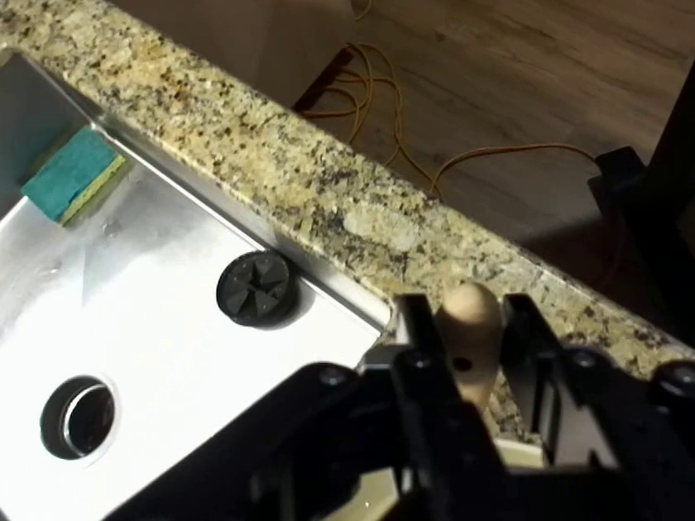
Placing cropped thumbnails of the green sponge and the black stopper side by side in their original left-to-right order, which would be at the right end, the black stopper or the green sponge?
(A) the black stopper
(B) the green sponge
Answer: A
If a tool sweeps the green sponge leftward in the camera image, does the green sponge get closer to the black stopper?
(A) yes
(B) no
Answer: B
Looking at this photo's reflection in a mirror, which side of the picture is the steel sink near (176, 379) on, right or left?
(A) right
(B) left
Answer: A
